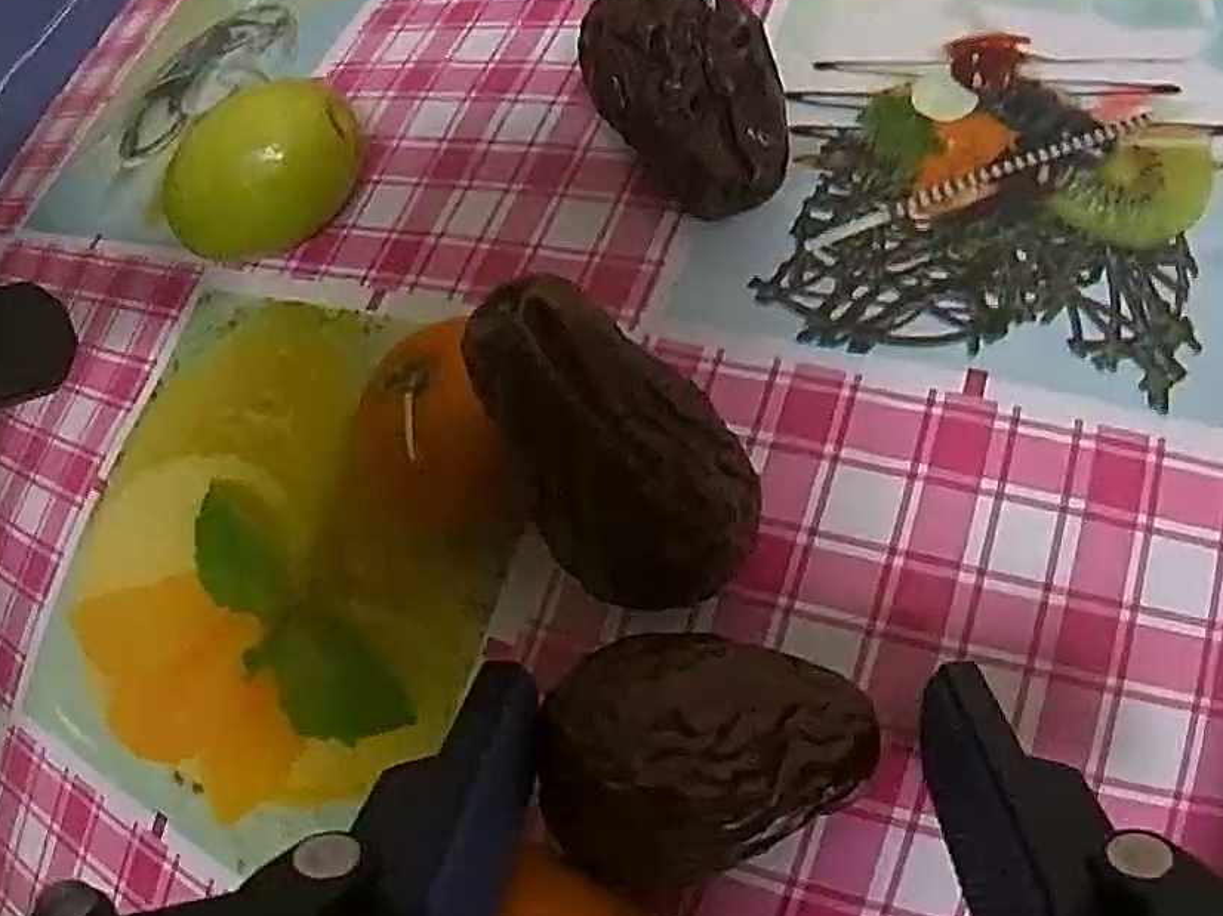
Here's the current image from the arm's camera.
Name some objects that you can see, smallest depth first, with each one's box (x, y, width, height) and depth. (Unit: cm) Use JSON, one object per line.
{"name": "orange tangerine", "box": [351, 318, 164, 212], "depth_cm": 12.9}
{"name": "green fruit", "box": [1048, 142, 172, 108], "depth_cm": 15.3}
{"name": "green fruit", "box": [160, 78, 203, 182], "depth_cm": 16.7}

